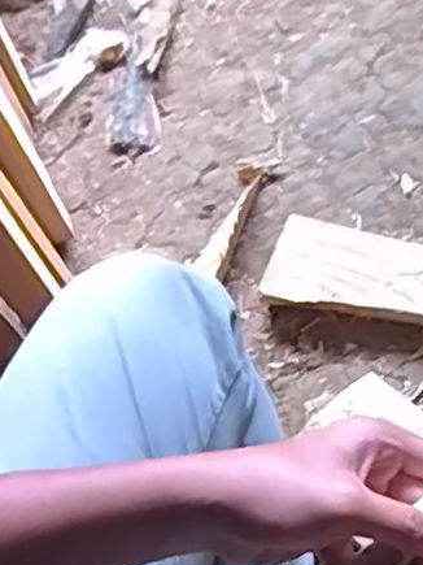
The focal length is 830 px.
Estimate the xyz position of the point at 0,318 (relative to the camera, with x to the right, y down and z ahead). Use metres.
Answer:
(-0.168, 0.033, 0.699)

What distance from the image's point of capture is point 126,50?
1052 millimetres

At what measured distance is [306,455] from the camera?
1.277 ft

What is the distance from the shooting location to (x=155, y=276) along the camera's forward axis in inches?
24.16

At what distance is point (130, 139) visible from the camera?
99.1 centimetres

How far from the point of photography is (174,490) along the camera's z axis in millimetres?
382

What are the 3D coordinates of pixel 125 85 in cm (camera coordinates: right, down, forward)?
(-9.5, -21.8, 103.4)

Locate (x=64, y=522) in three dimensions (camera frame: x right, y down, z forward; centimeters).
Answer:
(-6.8, 11.0, 37.9)

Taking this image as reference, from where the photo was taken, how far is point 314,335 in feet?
2.748

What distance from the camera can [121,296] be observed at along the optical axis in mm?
595

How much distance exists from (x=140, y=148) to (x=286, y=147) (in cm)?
16.3

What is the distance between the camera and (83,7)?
109.4 centimetres

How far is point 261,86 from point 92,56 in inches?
8.14

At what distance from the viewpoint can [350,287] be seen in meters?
0.807
